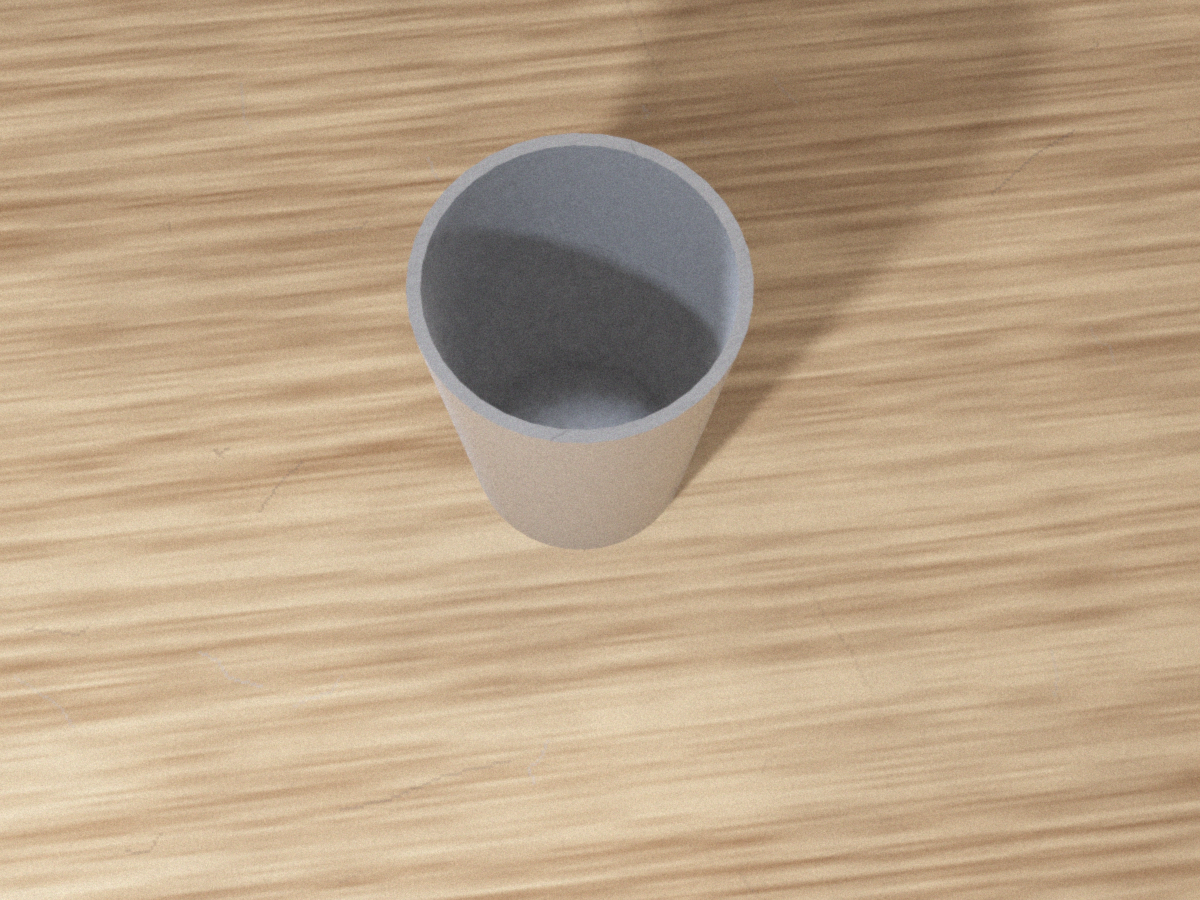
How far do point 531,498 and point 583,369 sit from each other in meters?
0.061

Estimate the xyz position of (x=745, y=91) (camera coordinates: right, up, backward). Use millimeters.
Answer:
(38, 93, -629)

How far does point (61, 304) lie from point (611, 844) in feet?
0.635

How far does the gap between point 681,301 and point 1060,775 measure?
0.140 meters

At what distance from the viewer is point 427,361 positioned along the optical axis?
0.499m

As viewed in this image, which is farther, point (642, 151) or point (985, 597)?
point (985, 597)

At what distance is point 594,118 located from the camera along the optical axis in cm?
62.5

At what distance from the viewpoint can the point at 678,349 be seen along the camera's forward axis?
56.4 centimetres

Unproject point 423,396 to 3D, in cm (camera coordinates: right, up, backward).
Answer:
(-4.3, 1.3, -59.4)

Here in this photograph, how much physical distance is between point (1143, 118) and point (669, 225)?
0.527 feet

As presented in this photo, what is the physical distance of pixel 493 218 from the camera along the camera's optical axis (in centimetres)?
53.1

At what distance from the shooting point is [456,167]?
0.619 meters

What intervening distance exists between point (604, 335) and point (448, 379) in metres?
0.092

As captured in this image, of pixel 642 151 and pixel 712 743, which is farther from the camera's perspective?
pixel 712 743

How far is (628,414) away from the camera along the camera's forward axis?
0.588 meters

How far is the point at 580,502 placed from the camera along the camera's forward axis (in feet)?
1.760

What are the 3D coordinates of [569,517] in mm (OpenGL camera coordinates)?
(-7, -15, -549)

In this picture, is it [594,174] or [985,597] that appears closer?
[594,174]

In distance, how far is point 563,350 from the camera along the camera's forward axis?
588mm

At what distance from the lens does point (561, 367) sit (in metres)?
0.593

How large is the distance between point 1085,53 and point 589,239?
0.165 meters
